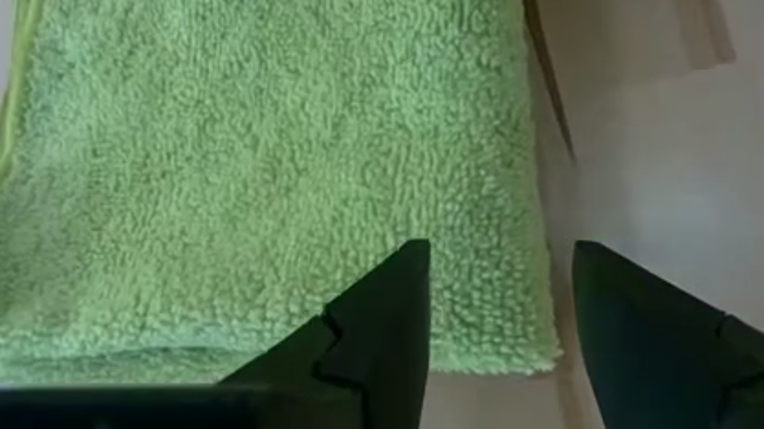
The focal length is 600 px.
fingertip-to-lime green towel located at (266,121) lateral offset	left by 6 centimetres
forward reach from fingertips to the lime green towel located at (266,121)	4 centimetres
